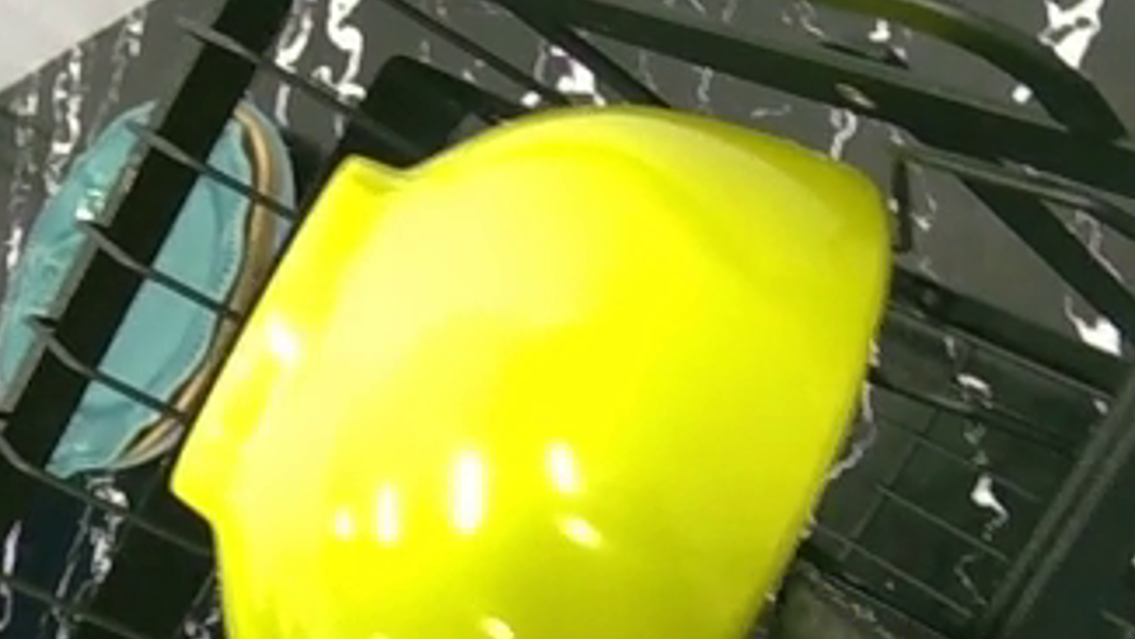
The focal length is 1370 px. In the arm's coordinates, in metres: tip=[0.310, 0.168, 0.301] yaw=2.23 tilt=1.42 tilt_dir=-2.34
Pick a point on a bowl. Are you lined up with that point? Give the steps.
Bowl: at (539, 480)
Going straight down, the gripper lands at: (375, 606)
Offset right in the picture ≈ 0.022 m
Offset up in the picture ≈ 0.008 m
Picture right, in the arm's axes = (cos(yaw), sin(yaw)) = (cos(2.23), sin(2.23)) = (-0.612, 0.790)
Picture up, in the arm's axes = (-sin(yaw), cos(yaw)) = (-0.790, -0.612)
Move = offset right · picture right + offset up · picture up = 0.022 · (-0.612, 0.790) + 0.008 · (-0.790, -0.612) = (-0.020, 0.012) m
Goal = tip + move = (0.310, 0.168) + (-0.020, 0.012) = (0.290, 0.180) m
Distance to move = √((-0.020)² + 0.012²) = 0.023 m
Lined up (within 0.02 m)? 0.023 ≥ 0.02, so no
